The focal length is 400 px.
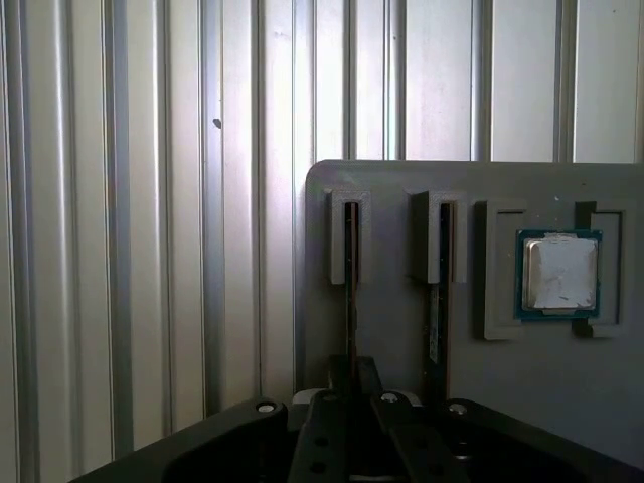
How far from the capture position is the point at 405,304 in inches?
6.64

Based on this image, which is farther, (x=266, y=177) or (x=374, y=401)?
(x=266, y=177)

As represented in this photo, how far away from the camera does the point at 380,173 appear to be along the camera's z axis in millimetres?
165

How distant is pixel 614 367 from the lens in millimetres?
176

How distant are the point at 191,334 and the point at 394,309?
0.089 meters

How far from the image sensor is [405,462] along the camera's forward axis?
78 millimetres

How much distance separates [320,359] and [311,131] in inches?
3.88

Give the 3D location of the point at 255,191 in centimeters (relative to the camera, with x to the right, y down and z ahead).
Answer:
(-2.9, -2.4, 17.2)

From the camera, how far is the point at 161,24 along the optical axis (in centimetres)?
16.7

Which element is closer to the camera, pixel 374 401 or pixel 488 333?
pixel 374 401

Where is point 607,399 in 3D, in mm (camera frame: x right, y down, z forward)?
(128, 69, 177)

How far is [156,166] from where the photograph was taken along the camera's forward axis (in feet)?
0.555

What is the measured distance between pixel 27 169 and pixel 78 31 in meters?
0.062

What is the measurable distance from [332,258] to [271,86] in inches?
3.10

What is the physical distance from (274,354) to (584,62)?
192mm

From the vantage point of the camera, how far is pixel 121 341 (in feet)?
0.564

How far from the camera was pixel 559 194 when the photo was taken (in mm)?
170

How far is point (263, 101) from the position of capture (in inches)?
6.72

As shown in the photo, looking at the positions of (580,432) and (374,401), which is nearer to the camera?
(374,401)

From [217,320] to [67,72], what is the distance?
0.122 m

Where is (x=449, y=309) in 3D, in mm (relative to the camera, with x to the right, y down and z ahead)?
(49, 25, 154)
